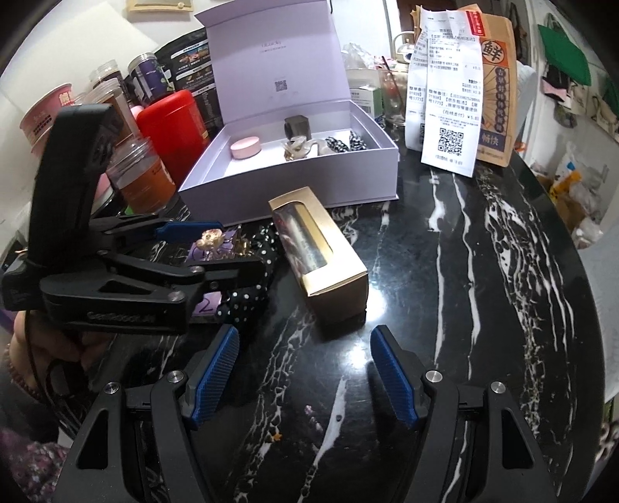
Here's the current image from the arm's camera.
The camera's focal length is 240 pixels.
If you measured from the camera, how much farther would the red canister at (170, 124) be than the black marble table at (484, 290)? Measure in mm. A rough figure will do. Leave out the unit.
112

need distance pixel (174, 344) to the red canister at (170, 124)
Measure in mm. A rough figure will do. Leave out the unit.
295

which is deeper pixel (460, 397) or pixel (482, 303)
pixel (482, 303)

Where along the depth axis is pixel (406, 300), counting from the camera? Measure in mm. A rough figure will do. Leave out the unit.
159

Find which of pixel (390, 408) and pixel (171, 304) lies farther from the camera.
pixel (390, 408)

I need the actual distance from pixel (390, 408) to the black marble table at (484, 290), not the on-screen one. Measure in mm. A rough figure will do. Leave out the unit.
115

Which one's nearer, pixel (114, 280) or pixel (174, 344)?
pixel (114, 280)

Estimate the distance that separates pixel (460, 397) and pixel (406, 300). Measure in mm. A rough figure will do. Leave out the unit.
98

